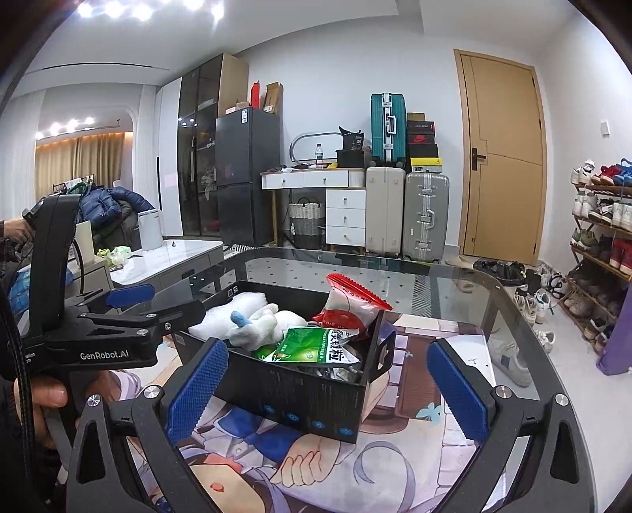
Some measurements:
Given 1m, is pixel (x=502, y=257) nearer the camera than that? No.
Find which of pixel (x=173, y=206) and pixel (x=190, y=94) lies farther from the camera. pixel (x=173, y=206)
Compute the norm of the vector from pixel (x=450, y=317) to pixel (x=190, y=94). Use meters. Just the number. 3.4
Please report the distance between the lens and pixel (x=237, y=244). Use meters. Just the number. 2.4
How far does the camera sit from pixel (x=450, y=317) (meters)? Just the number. 0.4
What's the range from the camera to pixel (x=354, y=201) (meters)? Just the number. 1.9
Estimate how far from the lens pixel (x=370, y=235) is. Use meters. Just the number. 2.0
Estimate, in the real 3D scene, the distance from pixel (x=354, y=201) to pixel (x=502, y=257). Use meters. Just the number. 1.6
